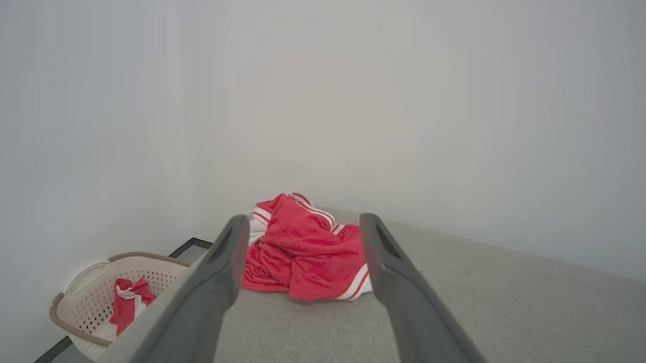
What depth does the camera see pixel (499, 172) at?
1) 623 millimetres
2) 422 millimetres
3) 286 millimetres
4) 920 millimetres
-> 1)
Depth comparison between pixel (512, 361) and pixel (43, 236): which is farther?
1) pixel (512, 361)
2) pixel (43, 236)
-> 2)
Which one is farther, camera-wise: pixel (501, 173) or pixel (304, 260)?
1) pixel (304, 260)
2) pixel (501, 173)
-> 2)
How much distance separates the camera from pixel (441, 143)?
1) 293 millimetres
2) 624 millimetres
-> 2)
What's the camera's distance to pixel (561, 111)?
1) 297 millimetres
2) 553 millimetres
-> 2)
